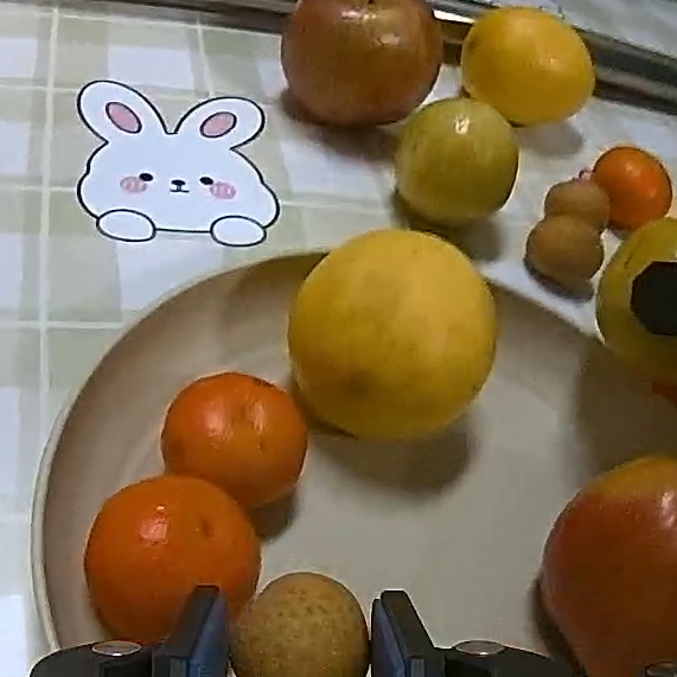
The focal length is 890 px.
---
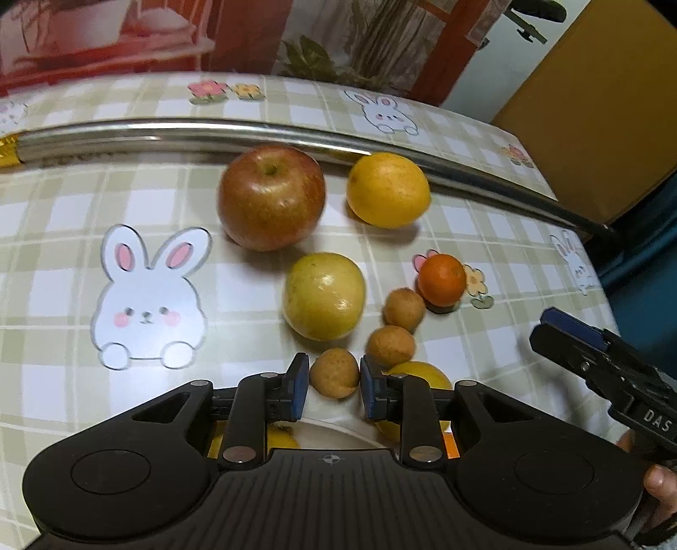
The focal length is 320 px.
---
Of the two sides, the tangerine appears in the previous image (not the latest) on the left.
